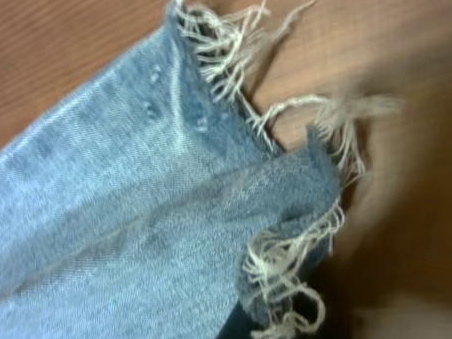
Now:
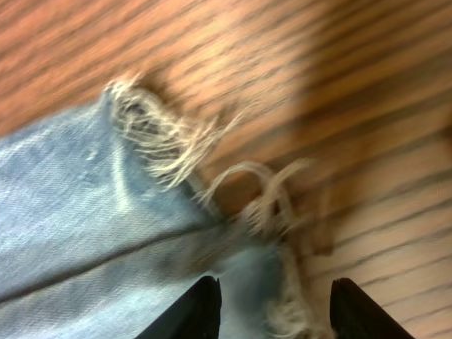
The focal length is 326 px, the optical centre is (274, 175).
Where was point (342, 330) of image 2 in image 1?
on the gripper
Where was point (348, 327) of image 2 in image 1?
on the gripper
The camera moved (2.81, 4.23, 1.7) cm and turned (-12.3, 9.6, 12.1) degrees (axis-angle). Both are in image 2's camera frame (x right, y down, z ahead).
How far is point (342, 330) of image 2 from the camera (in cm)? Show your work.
In image 1: it moves with the camera, so can't triangulate
Depth ≈ 8.2 cm
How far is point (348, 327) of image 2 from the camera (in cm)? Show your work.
In image 1: it moves with the camera, so can't triangulate
Depth ≈ 7.6 cm
